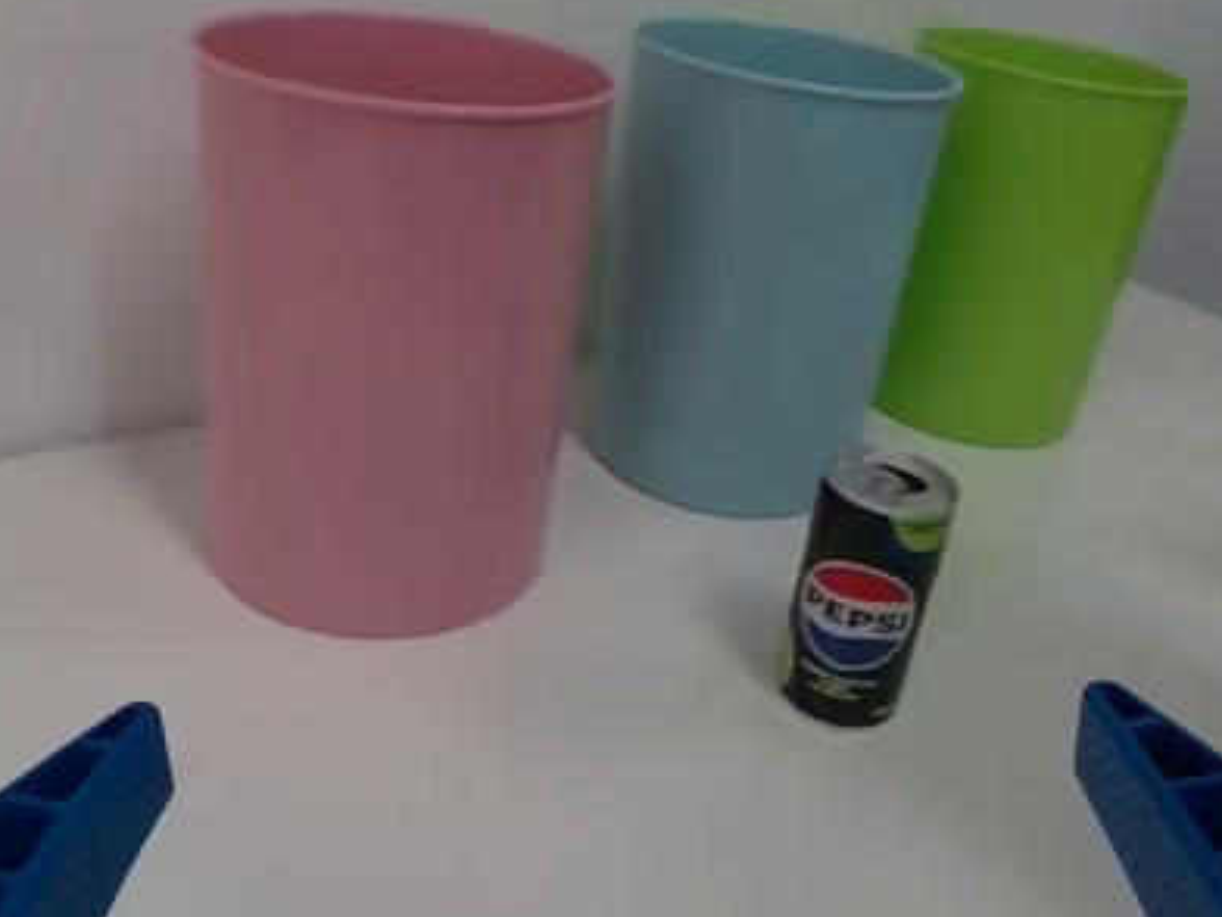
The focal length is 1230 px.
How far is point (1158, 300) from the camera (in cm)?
98.9
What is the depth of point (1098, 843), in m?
0.44
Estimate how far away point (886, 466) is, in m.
0.46
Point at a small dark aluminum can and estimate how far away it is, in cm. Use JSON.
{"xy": [868, 587], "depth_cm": 44.7}
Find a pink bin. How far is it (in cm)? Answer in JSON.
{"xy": [391, 316], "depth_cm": 41.4}
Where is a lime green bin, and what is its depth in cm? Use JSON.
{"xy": [1017, 229], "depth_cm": 66.0}
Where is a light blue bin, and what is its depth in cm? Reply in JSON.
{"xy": [755, 260], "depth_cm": 53.9}
